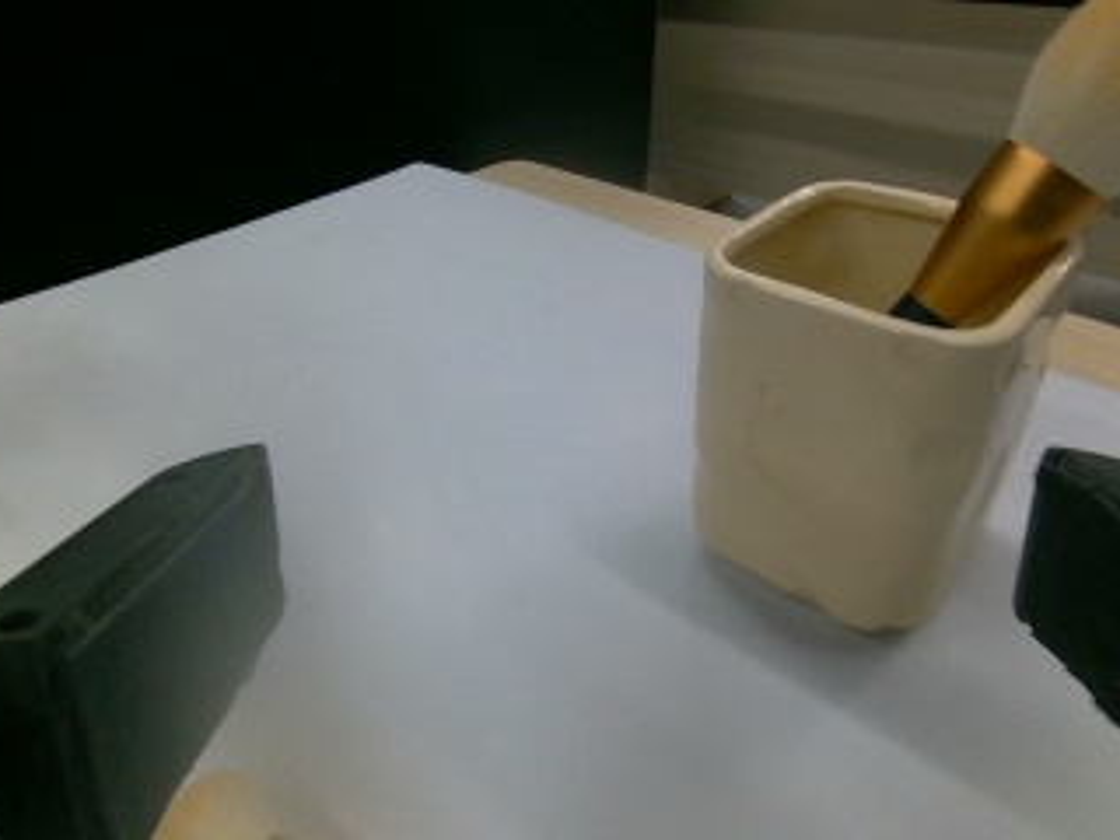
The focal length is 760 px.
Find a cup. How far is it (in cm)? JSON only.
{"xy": [862, 411], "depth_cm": 18.6}
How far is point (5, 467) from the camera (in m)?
0.326
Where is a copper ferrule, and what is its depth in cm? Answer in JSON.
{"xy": [1027, 204], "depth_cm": 19.0}
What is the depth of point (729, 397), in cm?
21.5
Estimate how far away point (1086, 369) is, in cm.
37.7
